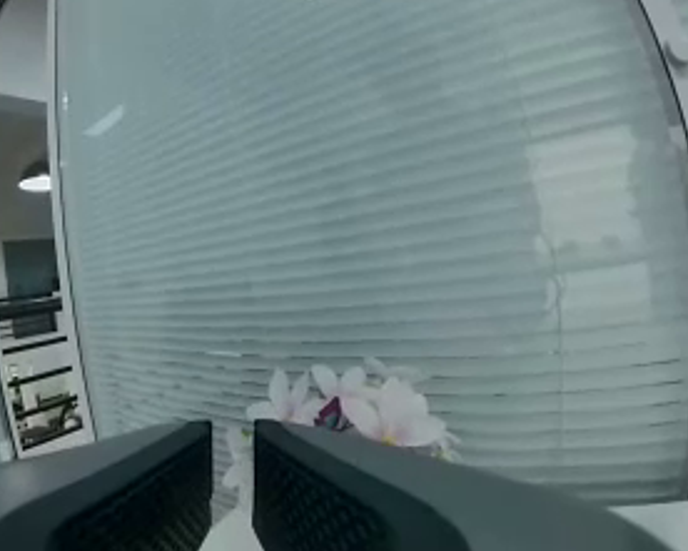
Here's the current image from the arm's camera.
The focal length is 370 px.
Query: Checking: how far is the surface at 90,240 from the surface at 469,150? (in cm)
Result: Around 74.0 cm.
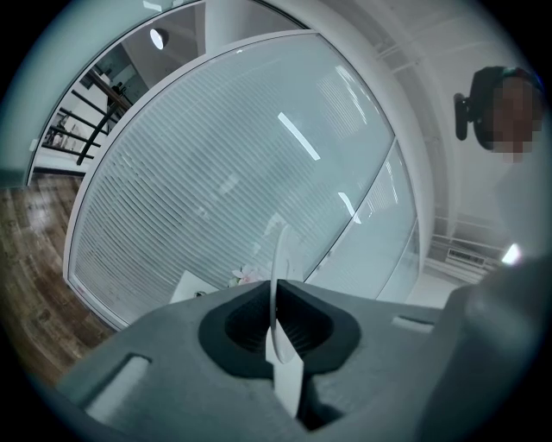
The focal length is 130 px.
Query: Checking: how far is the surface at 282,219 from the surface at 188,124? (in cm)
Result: Around 53.0 cm.
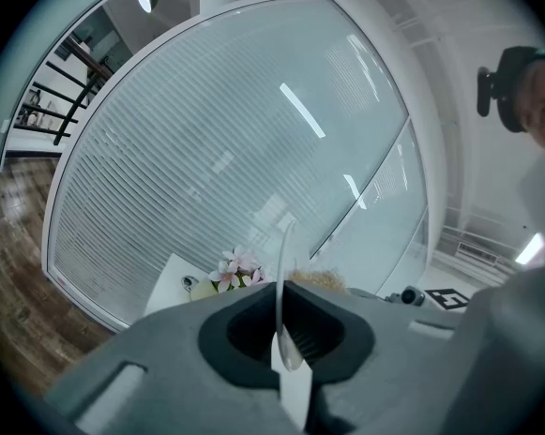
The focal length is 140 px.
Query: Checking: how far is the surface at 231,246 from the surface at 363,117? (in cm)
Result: Around 88.5 cm.
